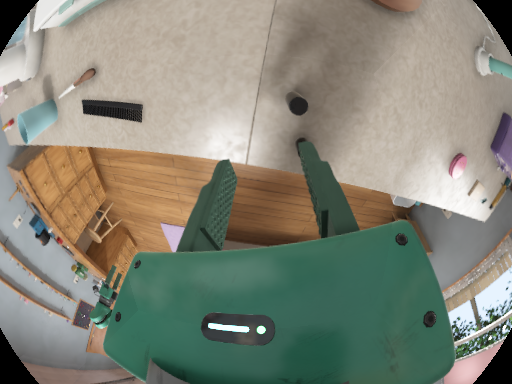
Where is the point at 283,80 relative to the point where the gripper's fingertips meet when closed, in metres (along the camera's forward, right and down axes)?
(0.039, 0.025, -0.108)

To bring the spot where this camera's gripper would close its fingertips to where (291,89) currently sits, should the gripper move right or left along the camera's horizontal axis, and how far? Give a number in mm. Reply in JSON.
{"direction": "right", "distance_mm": 36}

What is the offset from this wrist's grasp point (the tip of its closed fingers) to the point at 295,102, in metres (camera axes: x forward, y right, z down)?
(0.017, 0.032, -0.062)

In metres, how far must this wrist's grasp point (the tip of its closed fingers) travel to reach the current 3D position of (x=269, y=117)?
0.101

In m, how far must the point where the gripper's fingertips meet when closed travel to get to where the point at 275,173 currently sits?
1.101

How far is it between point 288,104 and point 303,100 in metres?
0.017

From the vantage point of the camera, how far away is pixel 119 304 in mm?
42

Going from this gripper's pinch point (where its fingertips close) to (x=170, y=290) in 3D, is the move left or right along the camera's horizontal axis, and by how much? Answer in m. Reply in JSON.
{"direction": "left", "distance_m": 0.036}

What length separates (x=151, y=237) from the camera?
77.71 inches

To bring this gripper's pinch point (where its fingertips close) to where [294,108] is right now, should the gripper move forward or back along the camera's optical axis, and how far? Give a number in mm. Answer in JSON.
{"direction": "forward", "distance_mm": 21}

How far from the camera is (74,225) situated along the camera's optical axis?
2.995 ft

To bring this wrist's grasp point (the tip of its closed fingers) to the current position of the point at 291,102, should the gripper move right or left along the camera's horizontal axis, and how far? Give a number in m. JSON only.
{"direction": "right", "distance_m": 0.028}

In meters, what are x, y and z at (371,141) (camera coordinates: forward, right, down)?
(0.221, 0.179, -0.078)

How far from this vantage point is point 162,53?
155 mm

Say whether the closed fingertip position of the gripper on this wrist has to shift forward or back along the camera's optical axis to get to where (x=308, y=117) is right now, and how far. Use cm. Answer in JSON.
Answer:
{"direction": "forward", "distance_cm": 6.8}

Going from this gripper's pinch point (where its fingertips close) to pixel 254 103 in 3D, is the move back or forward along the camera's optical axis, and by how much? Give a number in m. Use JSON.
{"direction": "forward", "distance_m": 0.062}

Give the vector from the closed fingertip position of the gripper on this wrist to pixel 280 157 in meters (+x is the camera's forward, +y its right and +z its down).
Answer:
(0.112, 0.028, -0.022)

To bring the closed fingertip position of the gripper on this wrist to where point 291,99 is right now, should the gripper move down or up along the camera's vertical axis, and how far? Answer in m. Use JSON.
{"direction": "up", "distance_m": 0.066}

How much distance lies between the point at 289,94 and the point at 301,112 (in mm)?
35

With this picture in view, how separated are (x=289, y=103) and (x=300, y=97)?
0.044 ft
